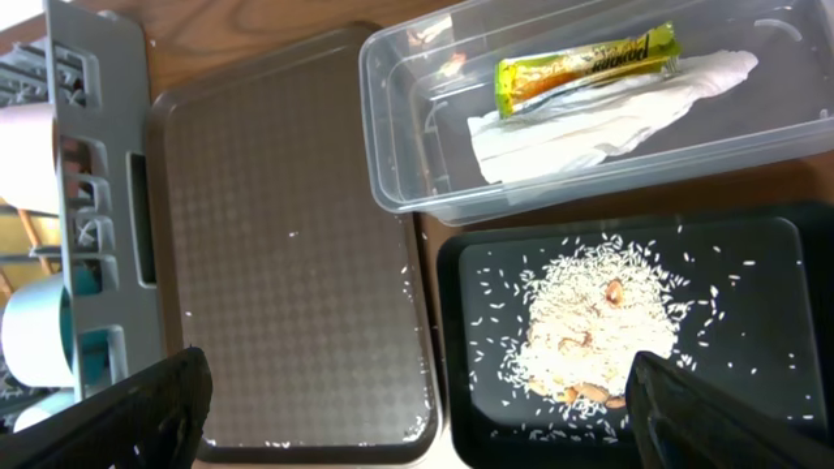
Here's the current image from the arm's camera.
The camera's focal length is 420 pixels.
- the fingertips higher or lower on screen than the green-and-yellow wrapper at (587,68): lower
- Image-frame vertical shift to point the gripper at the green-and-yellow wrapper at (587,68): up
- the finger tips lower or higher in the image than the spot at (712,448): higher
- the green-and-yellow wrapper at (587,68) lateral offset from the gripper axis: right 13cm
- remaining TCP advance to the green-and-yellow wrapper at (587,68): 27cm
